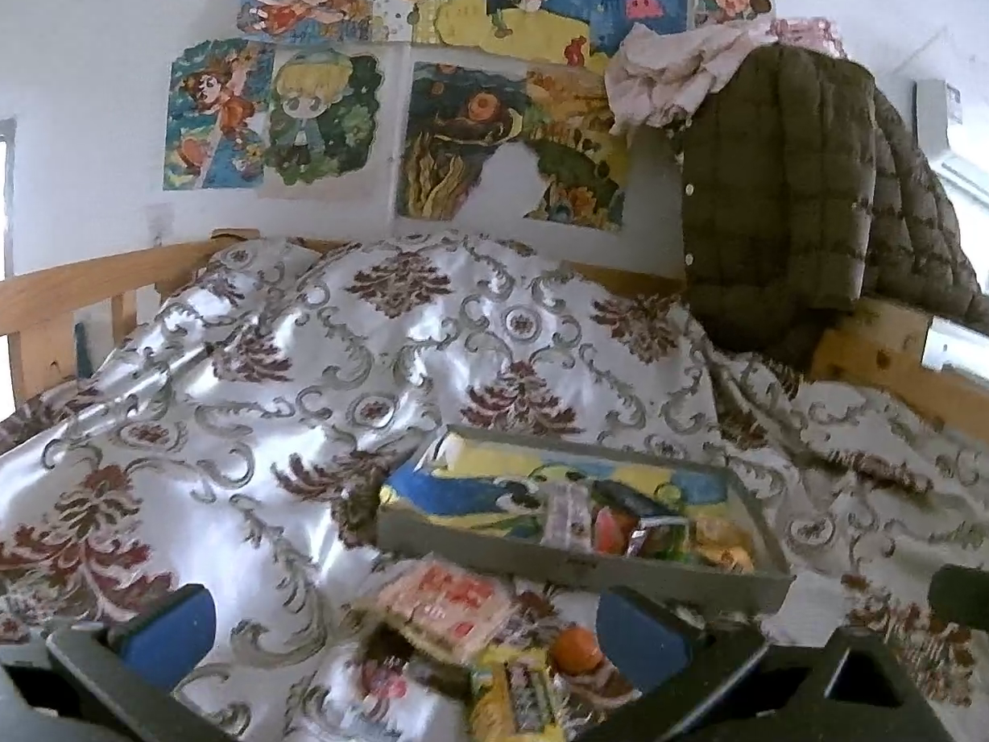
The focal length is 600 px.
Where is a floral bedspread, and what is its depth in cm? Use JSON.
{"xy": [320, 371], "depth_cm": 76.4}
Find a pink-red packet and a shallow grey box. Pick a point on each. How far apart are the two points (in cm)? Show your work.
Pink-red packet: at (448, 604), depth ≈ 37.8 cm
Shallow grey box: at (569, 564), depth ≈ 44.3 cm
Offset in the image plane ≈ 9.9 cm
Depth offset = 44.3 - 37.8 = 6.5 cm
Straight-line distance = √(offset in the image plane² + depth offset²) = √(9.9² + 6.5²) = 11.8 cm
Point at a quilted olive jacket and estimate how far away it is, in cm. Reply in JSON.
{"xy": [795, 185], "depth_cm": 78.4}
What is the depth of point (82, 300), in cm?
64.0
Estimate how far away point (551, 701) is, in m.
0.320
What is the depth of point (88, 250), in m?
1.285
